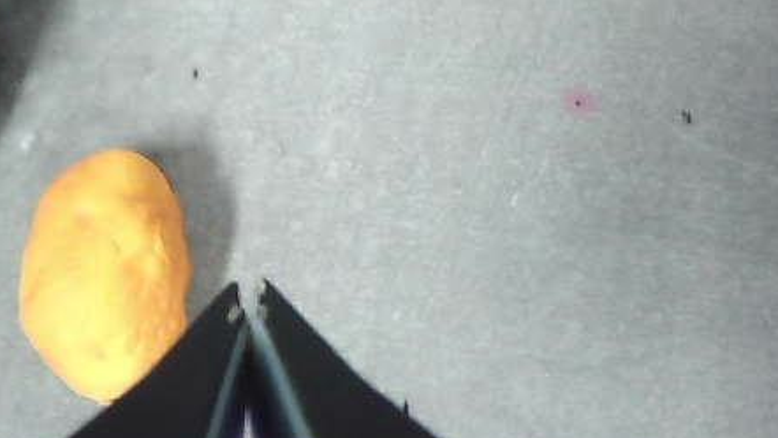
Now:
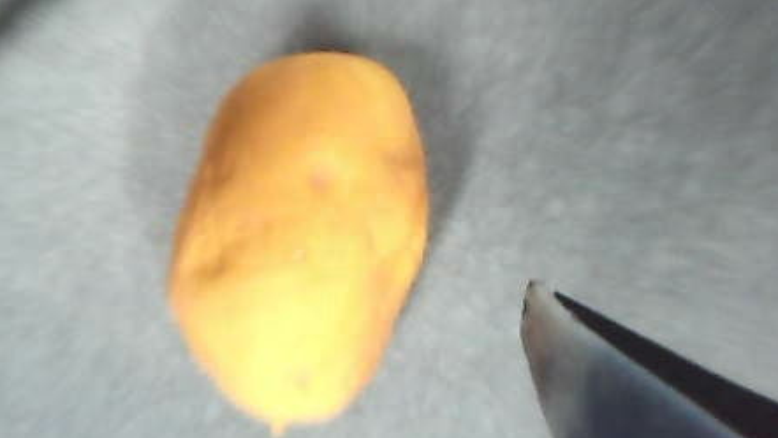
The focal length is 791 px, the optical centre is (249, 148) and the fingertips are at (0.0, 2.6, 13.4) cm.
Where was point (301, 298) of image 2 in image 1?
[79, 292]
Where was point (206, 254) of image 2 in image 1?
[28, 285]
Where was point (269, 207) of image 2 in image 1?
[54, 243]
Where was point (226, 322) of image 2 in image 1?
[40, 319]
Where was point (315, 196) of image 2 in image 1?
[80, 228]
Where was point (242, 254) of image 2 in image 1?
[43, 275]
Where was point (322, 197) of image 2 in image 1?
[84, 228]
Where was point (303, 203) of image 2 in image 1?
[73, 235]
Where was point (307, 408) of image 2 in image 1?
[110, 375]
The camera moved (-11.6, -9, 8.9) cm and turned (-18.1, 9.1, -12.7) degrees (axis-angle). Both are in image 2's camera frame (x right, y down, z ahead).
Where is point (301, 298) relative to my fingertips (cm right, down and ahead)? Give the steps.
Same point in image 1: (79, 292)
Lens distortion: small
Corrected for the turn = (79, 292) rotated by (18.1, -9.1, 12.7) degrees = (-59, -15)
Parallax in x = -59 − 301 = -360 px
Pixels from centre = -59 − 249 = -308 px
Depth = (focal length × move right − pixels from centre × move ahead) / parallax = (791 × (-11.6) − (-308) × 8.9) / (-360) = (-9175.6 − (-2741.2)) / (-360) = -6434.4 / (-360) = 17.9 cm
Right of the camera = (x − centre x) × depth / focal length = (301 − 249) × 17.9 / 791 = 1.2 cm
Down from the camera = (y − centre y) × depth / focal length = (298 − 148) × 17.9 / 791 = 3.4 cm
From the fingertips = (right, down, depth) − fingertips = (1.2, 3.4, 17.9) − (0.0, 2.6, 13.4) = (1.2, 0.8, 4.5) cm
If I closed now, would that point be between the fingertips? no
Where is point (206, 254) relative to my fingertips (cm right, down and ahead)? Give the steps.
Same point in image 1: (28, 285)
Lens distortion: small
Corrected for the turn = (28, 285) rotated by (18.1, -9.1, 12.7) degrees = (-115, -35)
Parallax in x = -115 − 206 = -321 px
Pixels from centre = -115 − 249 = -364 px
Depth = (focal length × move right − pixels from centre × move ahead) / parallax = (791 × (-11.6) − (-364) × 8.9) / (-321) = (-9175.6 − (-3239.6)) / (-321) = -5936 / (-321) = 18.5 cm
Right of the camera = (x − centre x) × depth / focal length = (206 − 249) × 18.5 / 791 = -1.0 cm
Down from the camera = (y − centre y) × depth / focal length = (254 − 148) × 18.5 / 791 = 2.5 cm
From the fingertips = (right, down, depth) − fingertips = (-1.0, 2.5, 18.5) − (0.0, 2.6, 13.4) = (-1.0, -0.1, 5.1) cm
If I closed now, would that point be between the fingertips? no
